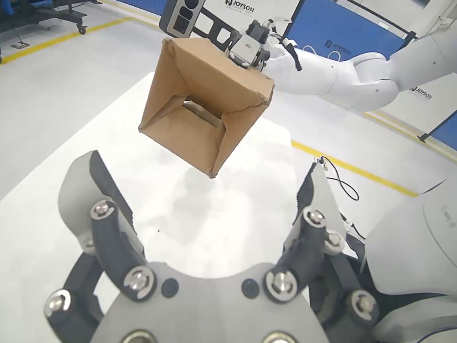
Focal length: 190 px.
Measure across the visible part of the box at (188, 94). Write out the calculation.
Physical span ≈ 7.8 cm
Opposite edges: (155, 72), (246, 132)
Span in the image = sqrt((246 - 155)^2 + (132 - 72)^2) = 109 px
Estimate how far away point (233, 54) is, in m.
0.15
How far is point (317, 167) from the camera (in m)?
0.11
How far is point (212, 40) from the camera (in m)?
0.27
